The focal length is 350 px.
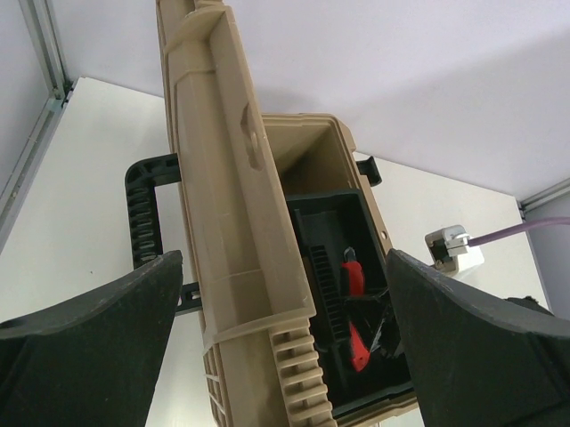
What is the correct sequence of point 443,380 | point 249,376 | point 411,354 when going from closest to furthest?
point 443,380, point 411,354, point 249,376

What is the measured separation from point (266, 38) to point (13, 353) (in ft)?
1.872

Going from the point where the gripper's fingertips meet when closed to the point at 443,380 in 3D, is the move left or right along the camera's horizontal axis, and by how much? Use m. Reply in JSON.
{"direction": "right", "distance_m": 0.045}

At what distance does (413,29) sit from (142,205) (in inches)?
18.76

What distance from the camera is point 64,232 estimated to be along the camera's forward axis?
1.693 feet

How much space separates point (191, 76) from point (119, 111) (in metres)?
0.479

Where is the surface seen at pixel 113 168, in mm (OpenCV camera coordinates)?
(-291, -80, 577)

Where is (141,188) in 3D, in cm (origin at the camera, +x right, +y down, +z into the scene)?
(-12.1, -2.3, 28.5)

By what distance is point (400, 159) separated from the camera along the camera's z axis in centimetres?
82.4

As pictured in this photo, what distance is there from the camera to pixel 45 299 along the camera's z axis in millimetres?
475

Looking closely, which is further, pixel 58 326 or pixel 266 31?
pixel 266 31

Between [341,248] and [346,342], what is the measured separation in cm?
14.7

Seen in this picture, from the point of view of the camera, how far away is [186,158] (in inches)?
9.04

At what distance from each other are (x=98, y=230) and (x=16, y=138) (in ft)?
0.653

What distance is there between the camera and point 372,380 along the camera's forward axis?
1.418 feet

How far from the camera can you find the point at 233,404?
0.162 metres

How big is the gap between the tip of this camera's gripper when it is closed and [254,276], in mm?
35

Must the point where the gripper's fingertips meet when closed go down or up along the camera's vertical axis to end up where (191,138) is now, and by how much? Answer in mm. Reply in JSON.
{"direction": "up", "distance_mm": 65}

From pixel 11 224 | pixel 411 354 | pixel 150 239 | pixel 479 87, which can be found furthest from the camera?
pixel 479 87

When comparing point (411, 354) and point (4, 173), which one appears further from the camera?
point (4, 173)

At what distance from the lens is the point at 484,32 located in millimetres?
521

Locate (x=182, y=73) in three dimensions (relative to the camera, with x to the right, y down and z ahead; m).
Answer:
(-0.069, -0.093, 0.225)

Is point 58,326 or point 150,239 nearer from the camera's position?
point 58,326

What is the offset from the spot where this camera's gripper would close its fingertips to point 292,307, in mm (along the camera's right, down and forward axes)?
(4, 24, 11)

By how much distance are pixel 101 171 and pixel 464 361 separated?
1.991 feet

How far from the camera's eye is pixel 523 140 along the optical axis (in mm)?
747

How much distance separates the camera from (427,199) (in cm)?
82.9
